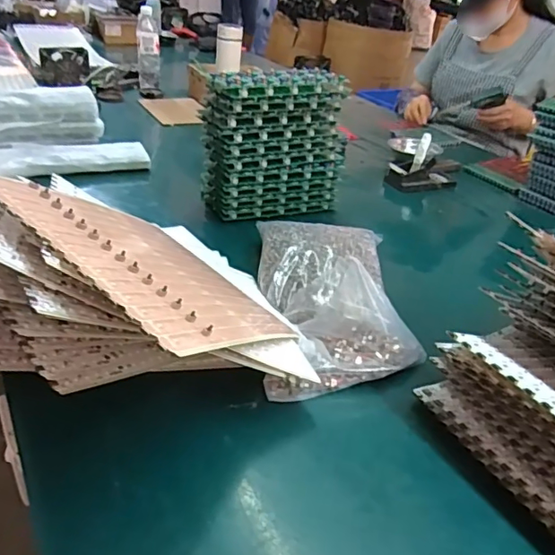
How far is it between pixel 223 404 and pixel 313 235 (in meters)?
0.304

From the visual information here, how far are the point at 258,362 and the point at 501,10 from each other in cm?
149.4

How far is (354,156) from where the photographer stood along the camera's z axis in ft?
4.708

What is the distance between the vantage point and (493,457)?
0.487m

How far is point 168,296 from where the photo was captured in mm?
438

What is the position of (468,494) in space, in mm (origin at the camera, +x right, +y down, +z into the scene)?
(174, 197, 478)

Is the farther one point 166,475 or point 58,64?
point 58,64

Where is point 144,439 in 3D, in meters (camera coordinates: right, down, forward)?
(-0.125, 0.153, 0.495)

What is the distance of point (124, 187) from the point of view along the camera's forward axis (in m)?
1.025

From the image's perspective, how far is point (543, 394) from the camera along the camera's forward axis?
466 mm

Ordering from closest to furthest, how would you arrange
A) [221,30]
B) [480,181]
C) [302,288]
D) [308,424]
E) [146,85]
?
[308,424]
[302,288]
[480,181]
[221,30]
[146,85]

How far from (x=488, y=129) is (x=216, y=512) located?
63.97 inches

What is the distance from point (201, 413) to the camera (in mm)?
529

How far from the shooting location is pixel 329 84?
894 mm

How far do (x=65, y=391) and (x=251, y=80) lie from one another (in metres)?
0.565

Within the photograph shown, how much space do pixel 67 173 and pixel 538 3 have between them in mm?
1458

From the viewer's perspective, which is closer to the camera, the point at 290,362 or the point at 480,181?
the point at 290,362

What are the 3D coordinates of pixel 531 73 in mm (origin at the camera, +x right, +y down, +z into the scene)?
(782, -627, 1627)

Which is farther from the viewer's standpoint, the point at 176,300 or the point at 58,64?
the point at 58,64

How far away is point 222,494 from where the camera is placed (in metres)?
0.451

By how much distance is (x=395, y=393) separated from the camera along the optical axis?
0.600 meters

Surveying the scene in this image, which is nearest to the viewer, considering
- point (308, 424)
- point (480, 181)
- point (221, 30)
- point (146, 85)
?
point (308, 424)

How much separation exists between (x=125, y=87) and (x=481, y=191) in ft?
3.639
